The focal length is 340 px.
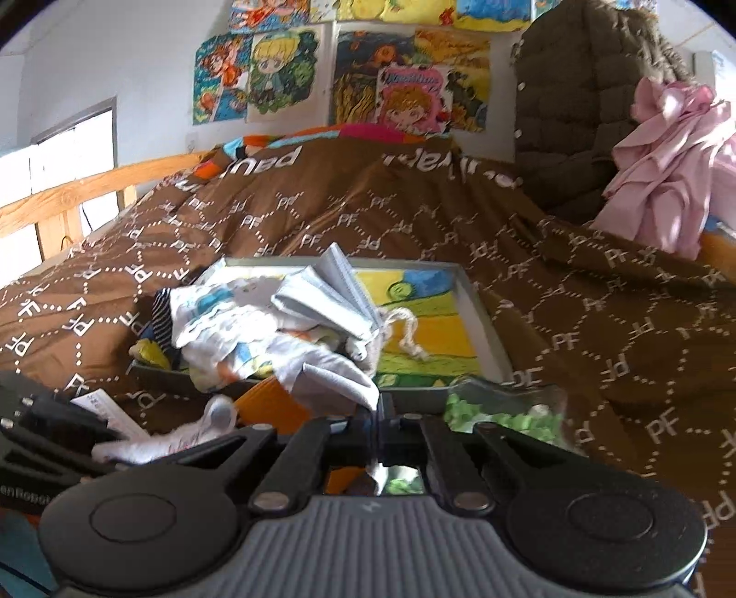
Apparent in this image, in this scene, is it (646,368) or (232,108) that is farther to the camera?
(232,108)

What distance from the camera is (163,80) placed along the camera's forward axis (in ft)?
3.10

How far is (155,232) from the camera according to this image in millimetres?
471

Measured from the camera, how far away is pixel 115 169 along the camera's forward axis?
55.2 cm

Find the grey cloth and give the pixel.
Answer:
(336, 377)

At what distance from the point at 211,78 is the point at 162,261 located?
104.1 cm

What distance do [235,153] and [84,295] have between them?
0.79m

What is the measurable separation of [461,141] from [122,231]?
1.03m

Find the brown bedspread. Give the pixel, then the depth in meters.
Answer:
[598,322], 0.338 meters

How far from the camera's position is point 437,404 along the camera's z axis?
10.28 inches

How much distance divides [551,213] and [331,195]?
493 mm

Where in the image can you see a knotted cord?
(407, 331)

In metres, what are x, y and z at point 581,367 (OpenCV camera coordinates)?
(0.212, 0.050, 0.299)

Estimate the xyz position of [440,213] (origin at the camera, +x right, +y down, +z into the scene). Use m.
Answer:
(0.118, -0.189, 0.580)

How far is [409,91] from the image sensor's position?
3.107 ft

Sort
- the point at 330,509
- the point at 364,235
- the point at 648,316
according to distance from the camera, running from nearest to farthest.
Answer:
the point at 330,509
the point at 648,316
the point at 364,235

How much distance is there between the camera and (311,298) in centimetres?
26.7

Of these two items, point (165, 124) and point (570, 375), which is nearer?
point (570, 375)

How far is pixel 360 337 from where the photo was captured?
10.81 inches

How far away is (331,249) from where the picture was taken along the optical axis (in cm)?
30.0
